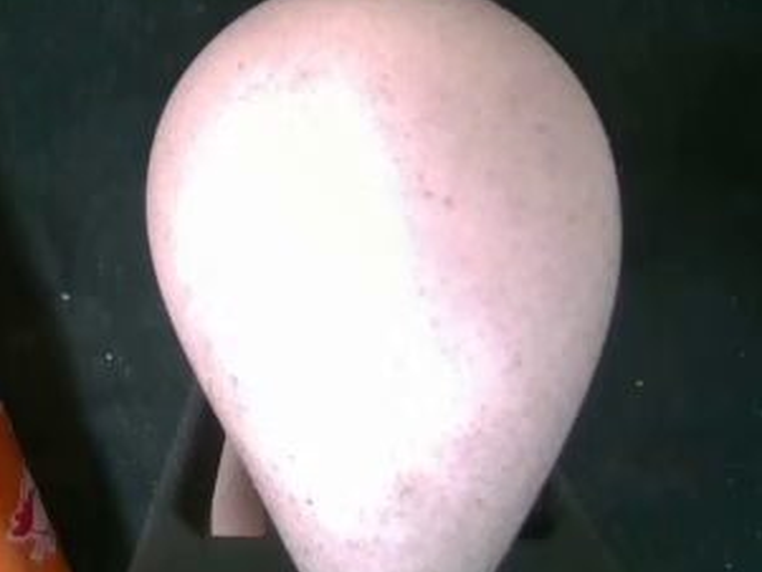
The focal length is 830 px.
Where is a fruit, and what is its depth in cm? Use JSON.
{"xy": [386, 332], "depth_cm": 7.2}
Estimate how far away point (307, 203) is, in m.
0.075
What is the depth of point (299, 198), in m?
0.075
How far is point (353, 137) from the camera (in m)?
0.073
